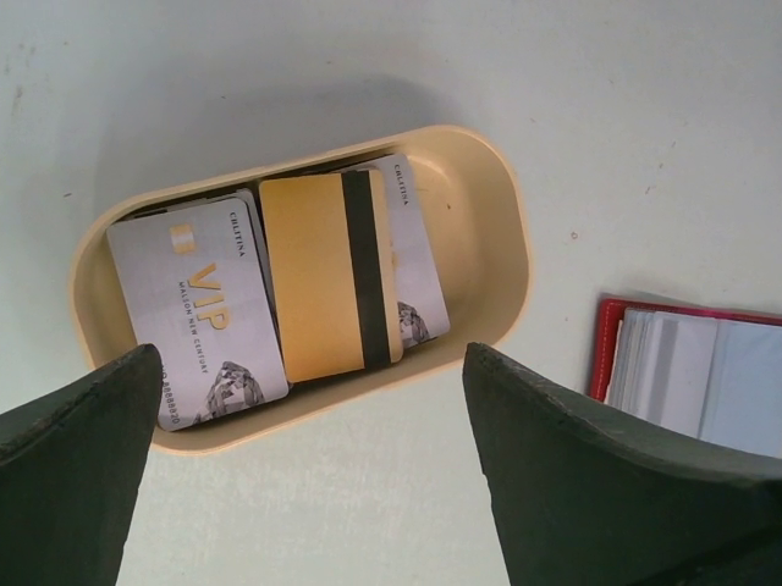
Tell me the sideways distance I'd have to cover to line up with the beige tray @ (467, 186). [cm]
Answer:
7.5 centimetres right.
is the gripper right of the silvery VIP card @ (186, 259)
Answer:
Yes.
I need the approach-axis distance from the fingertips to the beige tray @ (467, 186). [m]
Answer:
0.121 metres.
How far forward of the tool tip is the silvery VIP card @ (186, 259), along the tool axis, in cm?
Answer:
6.2 centimetres.
